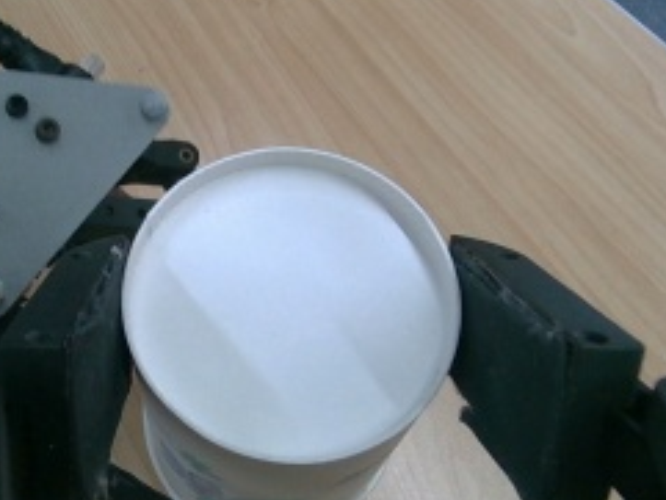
distance camera to pixel (573, 9):
415 mm
depth of pixel (634, 216):
347 mm
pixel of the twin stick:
not visible
